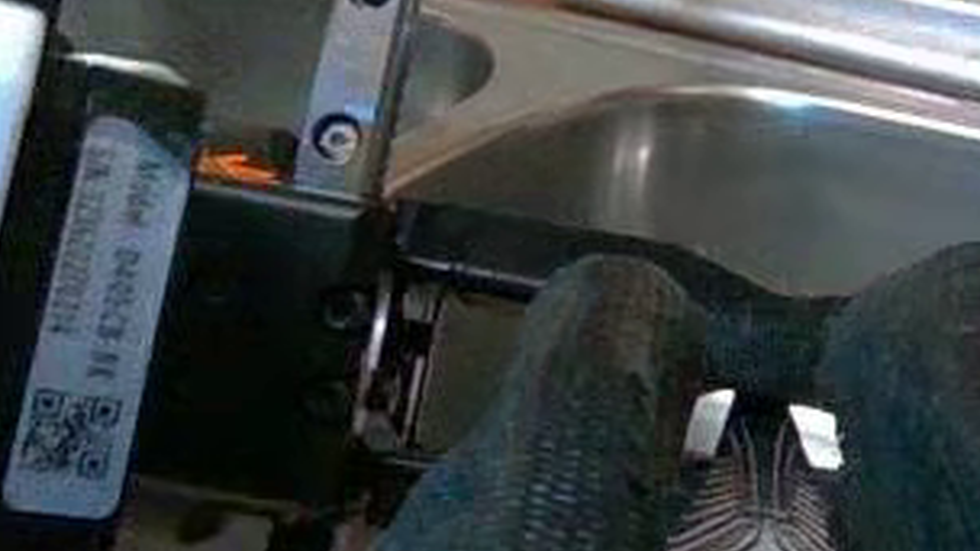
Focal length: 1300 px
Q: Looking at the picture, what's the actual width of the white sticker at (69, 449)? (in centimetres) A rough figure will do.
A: 1 centimetre.
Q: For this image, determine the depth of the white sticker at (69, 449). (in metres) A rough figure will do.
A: 0.13 metres.
